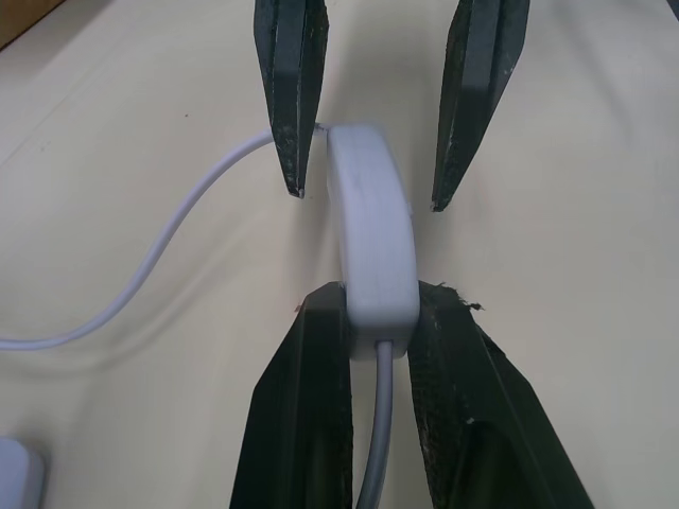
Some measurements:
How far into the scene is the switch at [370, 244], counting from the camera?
Its depth is about 8.2 centimetres.
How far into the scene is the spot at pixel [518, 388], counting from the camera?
That's 6.5 centimetres.
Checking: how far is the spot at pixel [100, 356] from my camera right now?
16.2 centimetres from the camera.
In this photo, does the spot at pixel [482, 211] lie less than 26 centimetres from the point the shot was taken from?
Yes
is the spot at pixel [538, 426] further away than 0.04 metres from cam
Yes
